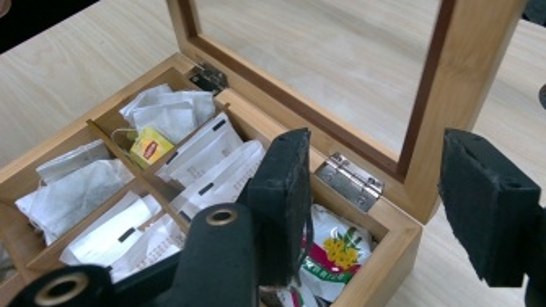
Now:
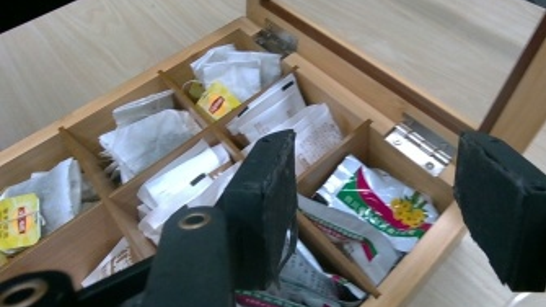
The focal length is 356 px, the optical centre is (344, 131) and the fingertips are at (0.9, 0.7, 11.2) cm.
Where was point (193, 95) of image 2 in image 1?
[126, 142]
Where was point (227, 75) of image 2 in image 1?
[159, 119]
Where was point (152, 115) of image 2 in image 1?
[81, 168]
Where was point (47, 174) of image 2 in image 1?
out of view
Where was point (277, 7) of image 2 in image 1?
[205, 42]
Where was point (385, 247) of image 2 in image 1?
[310, 297]
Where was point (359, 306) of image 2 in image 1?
out of view
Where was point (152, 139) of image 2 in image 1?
[78, 195]
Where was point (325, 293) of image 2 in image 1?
out of view
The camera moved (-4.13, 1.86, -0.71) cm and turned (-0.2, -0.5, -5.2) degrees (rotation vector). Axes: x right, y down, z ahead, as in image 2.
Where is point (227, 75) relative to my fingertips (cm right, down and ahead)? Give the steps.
Same point in image 1: (159, 119)
Lens distortion: small
With the camera's turn undone = (159, 119) rotated by (0.2, 0.5, 5.2) degrees = (165, 101)
Disparity in x = 165 - 227 = -62 px
Pixels from centre = 165 - 344 = -179 px
Depth = (focal length × move right - pixels from centre × move ahead) / disparity = (356 × (-4.13) - (-179) × (-0.71)) / (-62) = (-1470.28 - 127.09) / (-62) = -1597.37 / (-62) = 25.8 cm
Right of the camera = (x - centre x) × depth / focal length = (227 - 344) × 25.8 / 356 = -8.5 cm
Down from the camera = (y - centre y) × depth / focal length = (75 - 131) × 25.8 / 356 = -4.1 cm
From the fingertips = (right, down, depth) - fingertips = (-8.5, -4.1, 25.8) - (0.9, 0.7, 11.2) = (-9.4, -4.8, 14.6) cm
Between the fingers? no
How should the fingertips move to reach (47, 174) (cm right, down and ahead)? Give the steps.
Same point in image 1: out of view, so can't triangulate
Depth ≈ 20.7 cm
Right of the camera ≈ -17.5 cm
Down from the camera ≈ 2.5 cm
From the fingertips = (right, down, depth) - fingertips = (-17.5, 2.5, 20.7) - (0.9, 0.7, 11.2) = (-18.4, 1.8, 9.5) cm
Between the fingers? no
